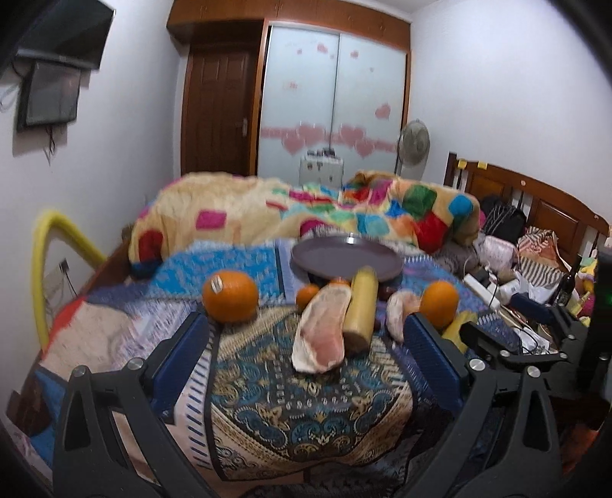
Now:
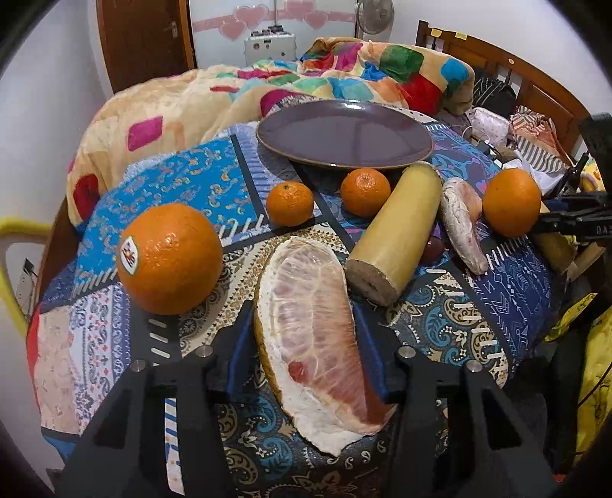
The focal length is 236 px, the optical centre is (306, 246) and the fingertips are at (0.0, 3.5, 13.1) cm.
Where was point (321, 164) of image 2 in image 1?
[326, 275]
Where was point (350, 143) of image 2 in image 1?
[350, 265]
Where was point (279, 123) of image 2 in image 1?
[308, 247]
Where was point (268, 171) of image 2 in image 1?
[293, 275]
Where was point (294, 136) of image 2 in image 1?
[315, 258]
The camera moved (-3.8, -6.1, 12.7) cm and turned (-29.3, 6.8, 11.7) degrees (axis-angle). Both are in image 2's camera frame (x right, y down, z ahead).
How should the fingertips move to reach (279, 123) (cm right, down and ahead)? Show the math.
Same point in image 1: (308, 247)
Lens distortion: too large to triangulate
Depth by eye ≈ 24.9 cm
Right of the camera ≈ -3.2 cm
Down from the camera ≈ -14.5 cm
Offset = (right, down, depth) - fingertips = (-3.2, -14.5, 24.9) - (0.0, 3.5, 13.1) = (-3.2, -18.0, 11.8) cm
Would the fingertips close on that exact spot? no
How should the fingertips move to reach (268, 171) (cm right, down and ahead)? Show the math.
Same point in image 1: (293, 275)
Lens distortion: too large to triangulate
Depth by eye ≈ 21.1 cm
Right of the camera ≈ -3.6 cm
Down from the camera ≈ -7.1 cm
Offset = (right, down, depth) - fingertips = (-3.6, -7.1, 21.1) - (0.0, 3.5, 13.1) = (-3.6, -10.6, 8.0) cm
Would the fingertips close on that exact spot? no
